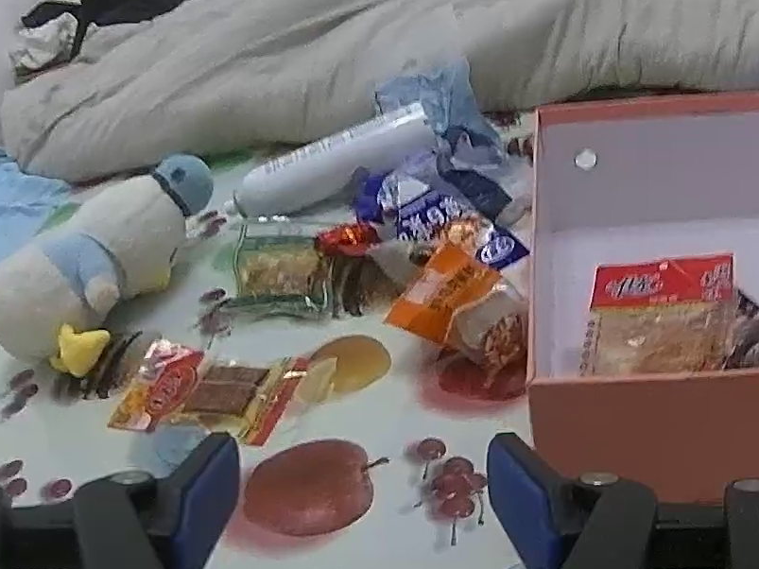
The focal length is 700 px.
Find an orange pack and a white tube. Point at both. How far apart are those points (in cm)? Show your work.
Orange pack: pixel (457, 291), depth ≈ 49.0 cm
White tube: pixel (334, 159), depth ≈ 71.3 cm
Difference across the image ≈ 16.3 cm
Depth difference = 71.3 − 49.0 = 22.3 cm
Distance = √(difference across the image² + depth difference²) = √(16.3² + 22.3²) = 27.6 cm
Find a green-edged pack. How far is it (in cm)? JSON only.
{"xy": [282, 272], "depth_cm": 62.7}
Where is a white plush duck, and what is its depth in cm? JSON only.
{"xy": [97, 272], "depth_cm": 57.5}
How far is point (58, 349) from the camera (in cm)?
56.7
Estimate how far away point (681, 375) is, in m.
0.27
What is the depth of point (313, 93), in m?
0.86
